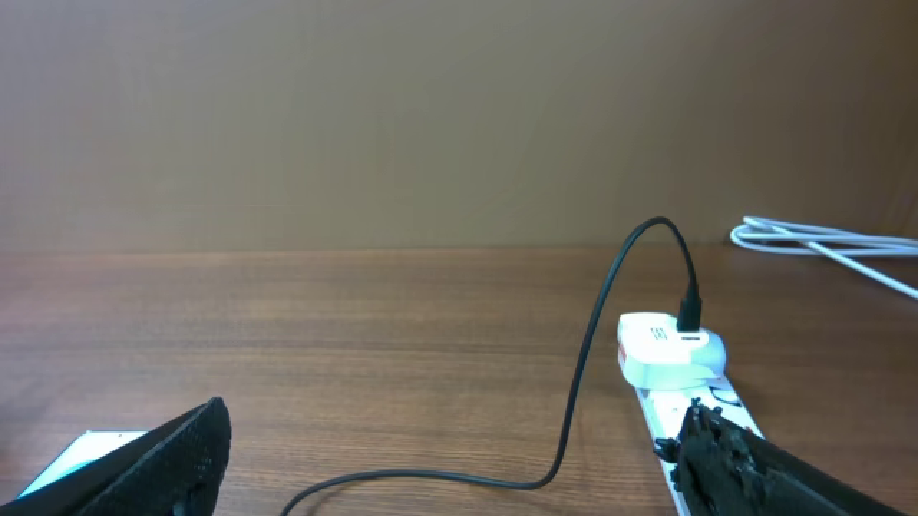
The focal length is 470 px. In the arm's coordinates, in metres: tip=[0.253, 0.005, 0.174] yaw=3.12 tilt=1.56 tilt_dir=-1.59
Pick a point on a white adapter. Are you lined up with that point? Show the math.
White adapter: at (670, 359)
Where the gripper would land if it went straight down: below the image
Gap right in the image ≈ 0.140 m
Gap up in the image ≈ 0.188 m
Image right, in the arm's axes = (cos(yaw), sin(yaw)) = (cos(3.12), sin(3.12)) = (-1.000, 0.022)
Image up, in the arm's axes = (-sin(yaw), cos(yaw)) = (-0.022, -1.000)
Move = gap right · image right + gap up · image up = 0.140 · (-1.000, 0.022) + 0.188 · (-0.022, -1.000) = (-0.144, -0.185) m
New position = tip + move = (0.253, 0.005) + (-0.144, -0.185) = (0.109, -0.180) m
Length of the move = √((-0.144)² + (-0.185)²) = 0.234 m
Lined up (within 0.02 m)? 0.234 ≥ 0.02, so no
